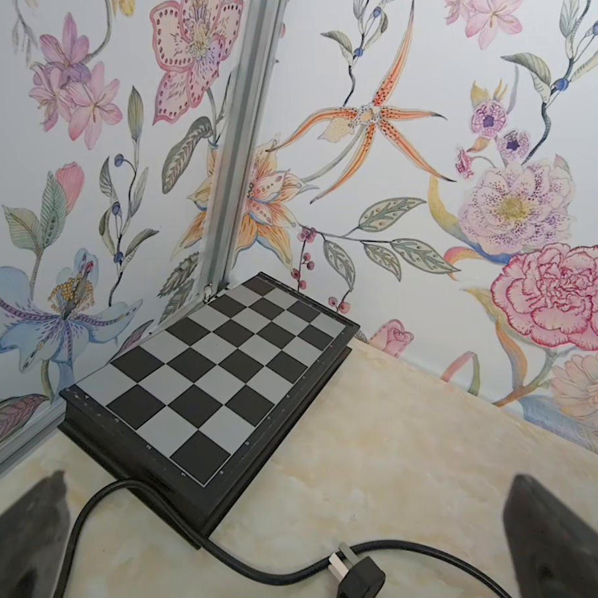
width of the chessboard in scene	16.2 cm
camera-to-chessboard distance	37.7 cm
